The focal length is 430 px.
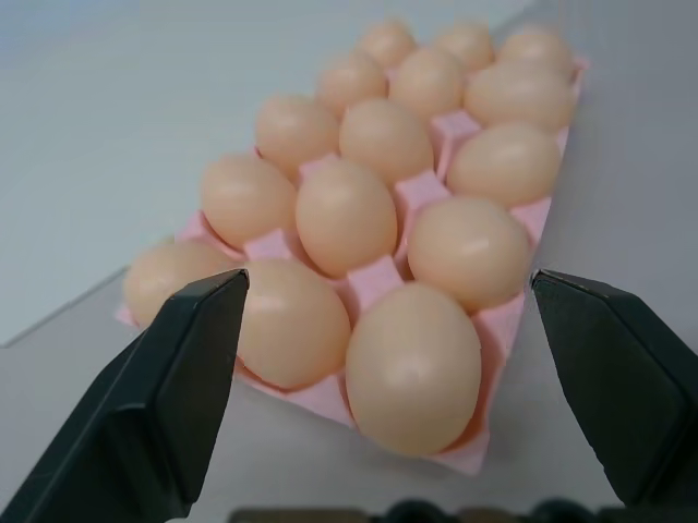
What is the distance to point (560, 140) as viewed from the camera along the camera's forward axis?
0.584 feet

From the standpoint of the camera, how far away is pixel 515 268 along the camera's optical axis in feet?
0.44

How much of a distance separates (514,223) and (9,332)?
226mm

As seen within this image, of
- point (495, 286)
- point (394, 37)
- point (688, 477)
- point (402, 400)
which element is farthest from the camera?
point (394, 37)

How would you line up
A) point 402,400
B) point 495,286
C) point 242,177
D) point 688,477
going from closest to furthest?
1. point 688,477
2. point 402,400
3. point 495,286
4. point 242,177

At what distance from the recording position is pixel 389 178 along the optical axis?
0.17m

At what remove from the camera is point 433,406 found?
10.8 cm

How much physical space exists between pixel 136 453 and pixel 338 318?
0.09 m

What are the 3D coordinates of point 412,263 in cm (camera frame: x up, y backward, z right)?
(0.0, -15.0, 2.2)

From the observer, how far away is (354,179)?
0.16 metres

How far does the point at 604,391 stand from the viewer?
7.6cm

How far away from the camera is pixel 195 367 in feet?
0.23

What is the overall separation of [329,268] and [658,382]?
0.11 meters

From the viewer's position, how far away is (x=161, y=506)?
0.07 metres

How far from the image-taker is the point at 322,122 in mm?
195

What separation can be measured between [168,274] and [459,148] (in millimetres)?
128

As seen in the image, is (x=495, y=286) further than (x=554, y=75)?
No

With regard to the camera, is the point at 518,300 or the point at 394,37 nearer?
the point at 518,300

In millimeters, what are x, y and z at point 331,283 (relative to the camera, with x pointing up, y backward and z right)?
(-8, -155, -6)

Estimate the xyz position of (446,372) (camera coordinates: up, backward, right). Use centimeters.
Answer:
(-2.8, -10.7, 2.5)

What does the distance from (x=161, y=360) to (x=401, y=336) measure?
0.213ft

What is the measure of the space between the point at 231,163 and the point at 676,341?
16.2 centimetres

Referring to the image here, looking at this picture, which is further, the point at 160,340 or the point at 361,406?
the point at 361,406
